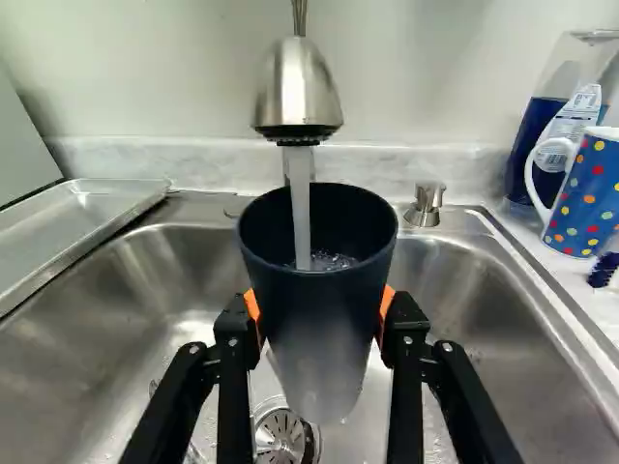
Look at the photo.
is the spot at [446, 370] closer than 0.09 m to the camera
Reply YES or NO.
NO
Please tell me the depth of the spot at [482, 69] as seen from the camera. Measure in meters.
About 0.333 m
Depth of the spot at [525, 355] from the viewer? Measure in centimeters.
About 23.1 cm
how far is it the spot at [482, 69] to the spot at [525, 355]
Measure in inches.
About 15.3 in
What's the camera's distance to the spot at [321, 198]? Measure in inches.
About 5.4 in
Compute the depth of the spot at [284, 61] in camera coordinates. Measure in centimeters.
About 12.1 cm
